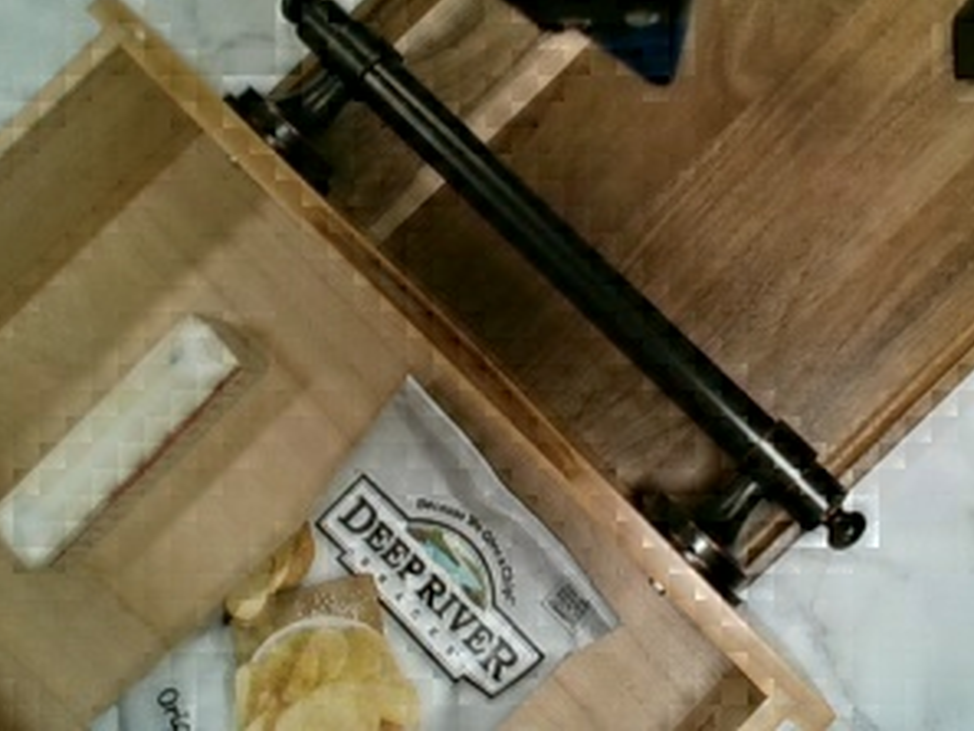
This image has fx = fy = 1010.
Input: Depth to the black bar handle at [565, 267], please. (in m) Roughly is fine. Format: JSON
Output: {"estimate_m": 0.38}
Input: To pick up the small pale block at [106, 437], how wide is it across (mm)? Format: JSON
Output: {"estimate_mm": 29}
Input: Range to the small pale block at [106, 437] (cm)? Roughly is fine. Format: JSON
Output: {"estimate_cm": 40}
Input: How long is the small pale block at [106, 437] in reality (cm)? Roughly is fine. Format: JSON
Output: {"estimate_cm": 11}
